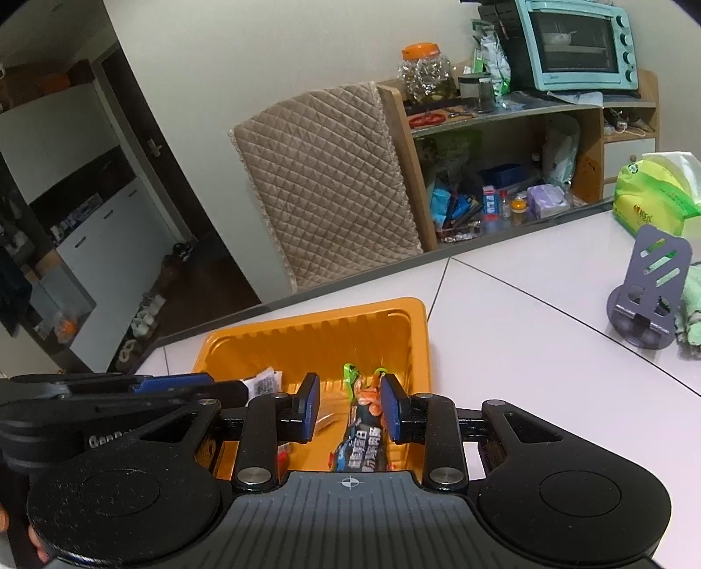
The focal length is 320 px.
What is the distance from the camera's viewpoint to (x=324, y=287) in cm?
41.4

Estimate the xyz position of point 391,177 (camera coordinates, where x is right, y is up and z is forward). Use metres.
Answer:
(0.117, 0.354, 0.871)

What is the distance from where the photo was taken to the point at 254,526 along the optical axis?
43 millimetres

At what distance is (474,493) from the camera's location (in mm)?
52

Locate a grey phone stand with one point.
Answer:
(648, 288)

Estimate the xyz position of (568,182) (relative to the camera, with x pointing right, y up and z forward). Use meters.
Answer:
(0.681, 0.376, 0.807)

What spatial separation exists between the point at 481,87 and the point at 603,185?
0.487 metres

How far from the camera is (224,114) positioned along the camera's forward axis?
925 mm

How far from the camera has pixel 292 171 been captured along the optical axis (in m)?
0.866

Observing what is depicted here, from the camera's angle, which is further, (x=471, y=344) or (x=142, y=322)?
(x=142, y=322)

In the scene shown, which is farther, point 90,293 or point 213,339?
point 90,293

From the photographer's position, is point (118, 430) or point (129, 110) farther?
point (129, 110)

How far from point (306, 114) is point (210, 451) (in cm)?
89.6

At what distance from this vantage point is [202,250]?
2679mm

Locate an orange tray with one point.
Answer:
(316, 326)

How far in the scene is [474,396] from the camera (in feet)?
0.822

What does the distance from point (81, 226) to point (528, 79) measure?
255.9 centimetres

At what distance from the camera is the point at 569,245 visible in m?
0.331

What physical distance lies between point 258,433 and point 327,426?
21.3cm
